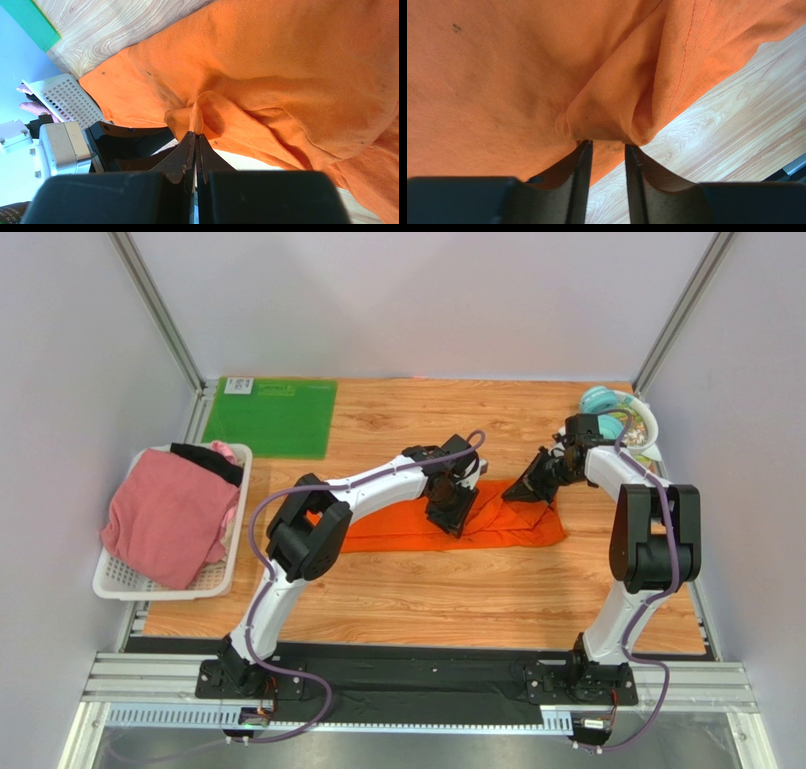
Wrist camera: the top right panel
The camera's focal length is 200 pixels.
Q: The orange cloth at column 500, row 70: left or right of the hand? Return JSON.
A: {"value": "left"}
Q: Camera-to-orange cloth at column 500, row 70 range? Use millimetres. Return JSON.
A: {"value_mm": 104}
